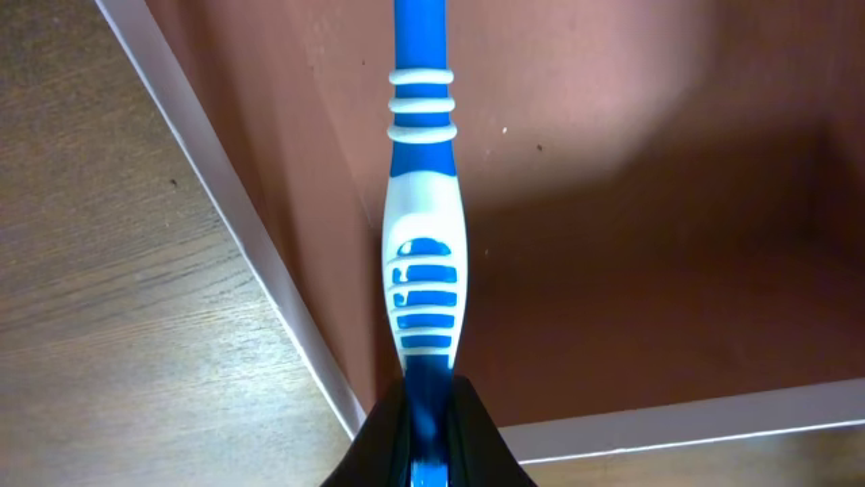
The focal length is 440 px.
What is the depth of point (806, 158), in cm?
17.7
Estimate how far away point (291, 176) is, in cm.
13.6
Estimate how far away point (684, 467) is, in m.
0.29
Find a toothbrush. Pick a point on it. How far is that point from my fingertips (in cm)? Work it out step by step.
Where the fingertips would meet: pixel (428, 400), depth: about 9.5 cm
Toothbrush: pixel (425, 265), depth: about 7.7 cm
Forward = object depth - fingertip depth = 7.7 - 9.5 = -1.8 cm
Right of the fingertips: about 0.0 cm
Down from the fingertips: about -3.0 cm
Straight-line distance = sqrt(forward^2 + right^2 + down^2) = sqrt((-1.8)^2 + 0.0^2 + (-3.0)^2) = 3.5 cm
